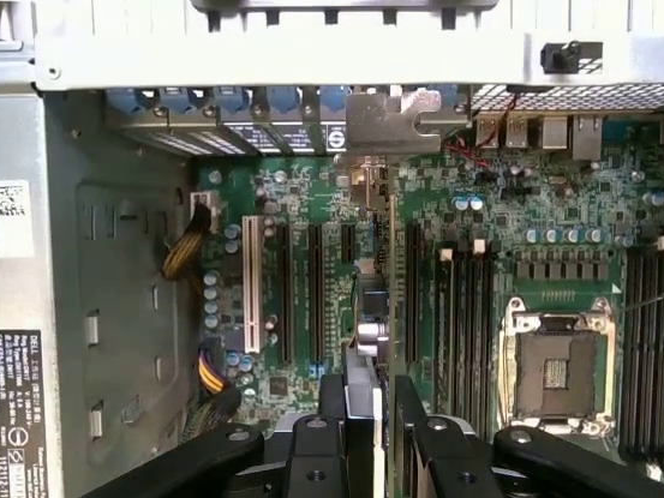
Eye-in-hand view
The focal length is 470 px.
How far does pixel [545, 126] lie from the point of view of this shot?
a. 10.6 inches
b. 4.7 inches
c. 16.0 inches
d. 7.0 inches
a

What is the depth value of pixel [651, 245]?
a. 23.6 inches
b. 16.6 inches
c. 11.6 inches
c

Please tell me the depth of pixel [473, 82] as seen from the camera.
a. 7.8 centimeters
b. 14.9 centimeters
b

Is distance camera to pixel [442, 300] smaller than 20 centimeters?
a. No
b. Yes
a

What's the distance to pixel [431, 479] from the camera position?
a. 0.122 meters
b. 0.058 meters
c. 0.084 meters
c

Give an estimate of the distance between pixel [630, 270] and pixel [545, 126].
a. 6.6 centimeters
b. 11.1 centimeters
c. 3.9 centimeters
b

